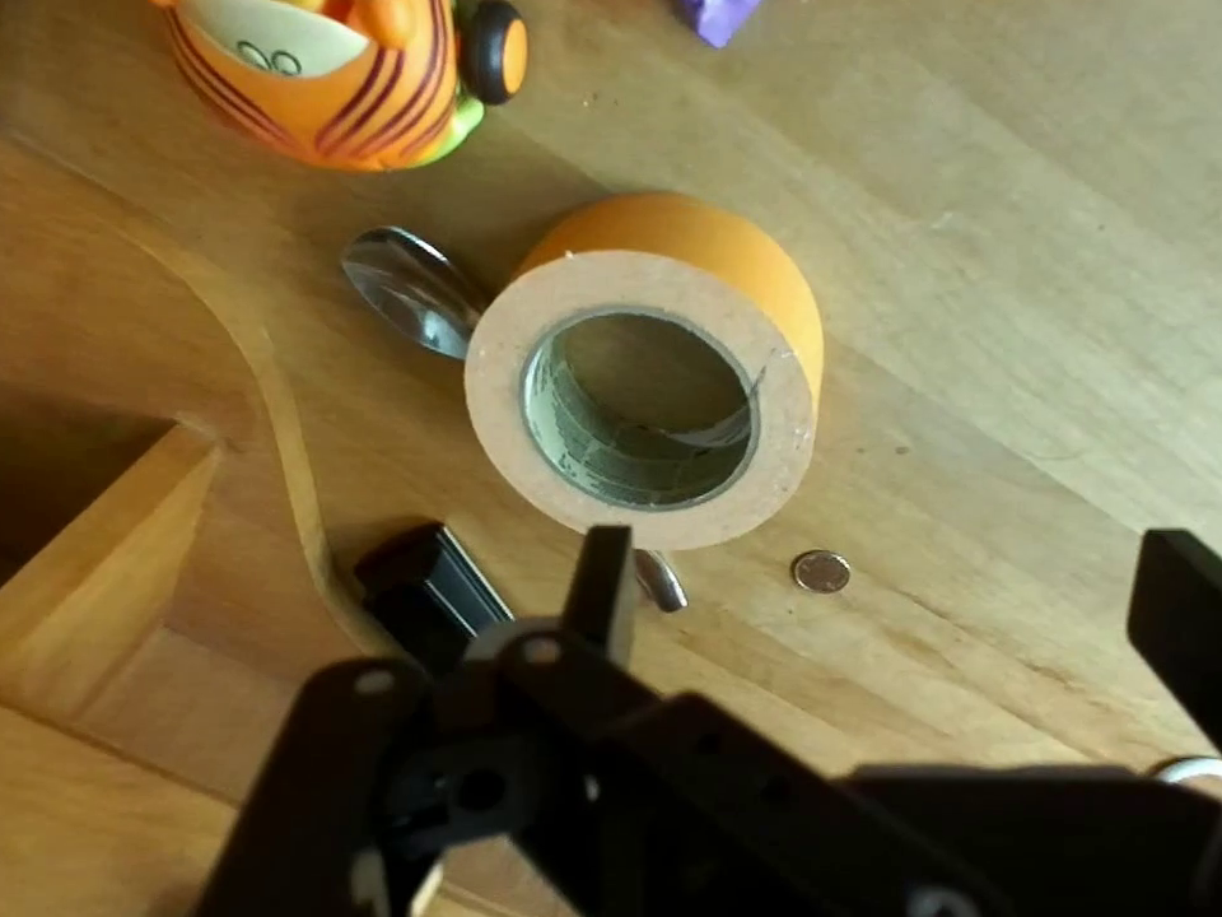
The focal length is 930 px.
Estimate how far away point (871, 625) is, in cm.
41.3
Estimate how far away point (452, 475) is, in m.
0.395
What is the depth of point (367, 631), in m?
0.444
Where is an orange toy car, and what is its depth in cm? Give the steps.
Position in the image: (355, 80)
Edge pixels: (190, 85), (519, 85)
Span in the image = 519 - 190 = 329 px
True span ~ 8.9 cm
Distance = focal length * true span / span in the image = 930 * 8.9 / 329 = 25.2 cm
